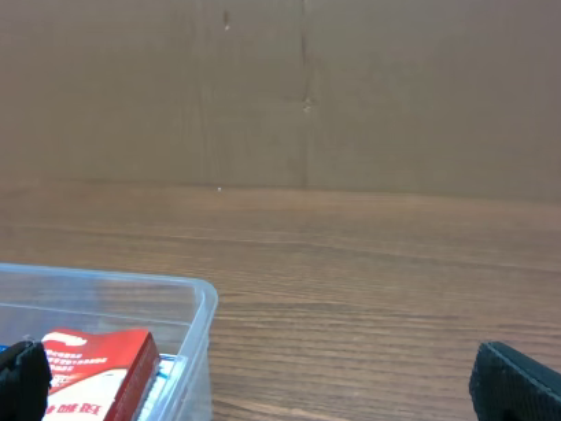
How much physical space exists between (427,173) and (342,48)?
7.93 inches

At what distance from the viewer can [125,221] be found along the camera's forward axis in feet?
1.90

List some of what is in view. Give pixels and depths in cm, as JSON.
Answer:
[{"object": "red box", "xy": [100, 369], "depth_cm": 24.5}]

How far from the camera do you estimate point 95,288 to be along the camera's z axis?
11.90 inches

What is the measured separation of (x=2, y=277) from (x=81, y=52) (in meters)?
0.43

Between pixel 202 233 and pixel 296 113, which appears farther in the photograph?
pixel 296 113

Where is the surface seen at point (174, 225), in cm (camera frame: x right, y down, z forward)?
(-13.6, 1.9, 56.6)

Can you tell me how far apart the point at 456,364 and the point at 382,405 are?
0.07 m

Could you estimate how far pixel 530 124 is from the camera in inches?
22.04

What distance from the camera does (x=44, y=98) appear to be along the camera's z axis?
67.0cm

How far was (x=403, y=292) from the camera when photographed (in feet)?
1.41

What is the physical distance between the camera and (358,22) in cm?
54.2

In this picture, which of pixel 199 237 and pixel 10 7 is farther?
pixel 10 7

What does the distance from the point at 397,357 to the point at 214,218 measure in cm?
30.4

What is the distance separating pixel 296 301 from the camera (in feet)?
1.38

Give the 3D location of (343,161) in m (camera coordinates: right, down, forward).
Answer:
(0.087, -0.069, 0.627)

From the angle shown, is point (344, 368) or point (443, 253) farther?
point (443, 253)

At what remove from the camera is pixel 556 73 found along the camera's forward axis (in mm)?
529
